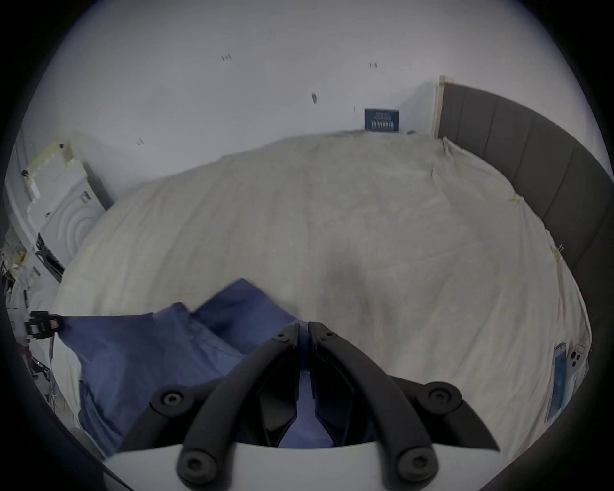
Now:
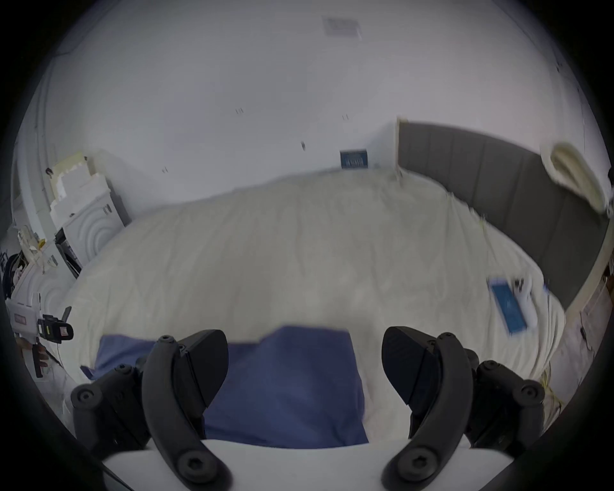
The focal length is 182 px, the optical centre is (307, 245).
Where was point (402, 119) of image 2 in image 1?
[447, 79]
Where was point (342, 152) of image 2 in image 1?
[368, 111]
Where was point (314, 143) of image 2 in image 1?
[331, 96]
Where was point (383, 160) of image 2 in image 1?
[419, 126]
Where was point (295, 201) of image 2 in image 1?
[304, 180]
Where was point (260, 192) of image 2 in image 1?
[254, 162]
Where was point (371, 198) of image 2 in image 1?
[424, 186]
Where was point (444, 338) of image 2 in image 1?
on the gripper
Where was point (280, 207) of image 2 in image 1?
[280, 190]
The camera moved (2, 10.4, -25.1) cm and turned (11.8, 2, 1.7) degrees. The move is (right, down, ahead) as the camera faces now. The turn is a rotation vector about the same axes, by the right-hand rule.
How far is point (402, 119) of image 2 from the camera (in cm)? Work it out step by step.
Match in image 1: (447, 79)
Lens distortion: too large to triangulate
Estimated depth ≈ 82.4 cm
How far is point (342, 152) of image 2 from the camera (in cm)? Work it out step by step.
Match in image 1: (368, 111)
Lens distortion: too large to triangulate
Estimated depth ≈ 103.3 cm
